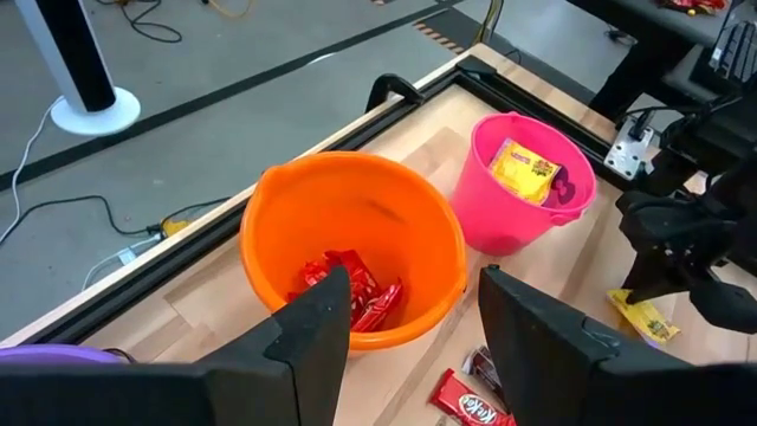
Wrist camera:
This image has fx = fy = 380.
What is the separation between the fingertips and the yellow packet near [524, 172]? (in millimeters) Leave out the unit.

399

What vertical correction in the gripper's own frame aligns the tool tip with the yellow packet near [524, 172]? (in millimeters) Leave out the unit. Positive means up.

-53

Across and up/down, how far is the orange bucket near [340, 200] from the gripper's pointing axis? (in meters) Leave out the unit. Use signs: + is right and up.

[-0.050, -0.051]

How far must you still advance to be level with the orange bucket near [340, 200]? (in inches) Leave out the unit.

9.5

